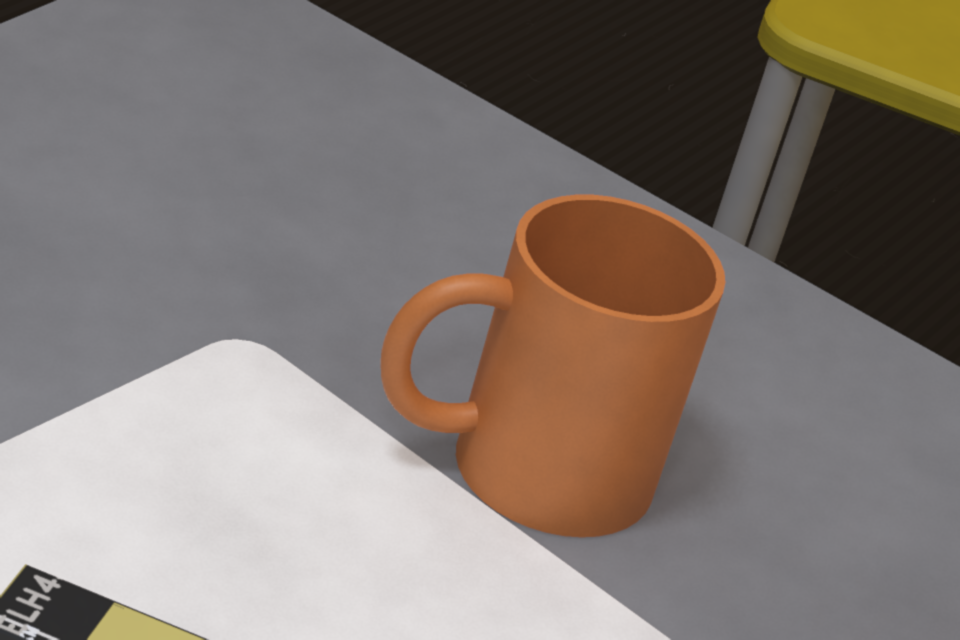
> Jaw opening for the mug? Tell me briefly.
Measured across, the mug comes to 97 millimeters.
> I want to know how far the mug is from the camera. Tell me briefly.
Measured from the camera, the mug is 828 millimeters away.
